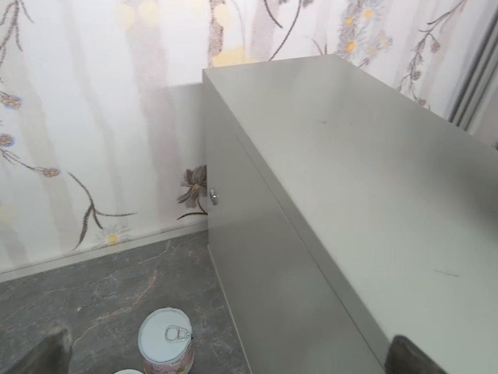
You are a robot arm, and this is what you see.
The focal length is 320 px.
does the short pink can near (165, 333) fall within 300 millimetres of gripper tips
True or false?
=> false
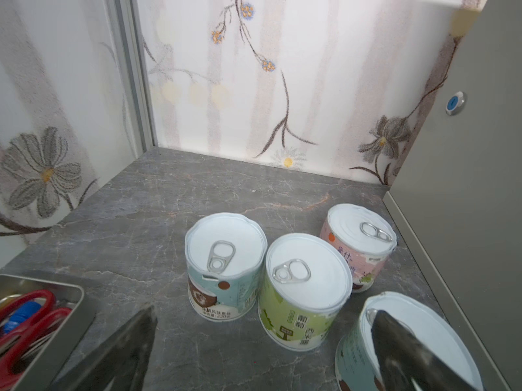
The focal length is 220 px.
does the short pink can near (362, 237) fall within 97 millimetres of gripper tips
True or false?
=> false
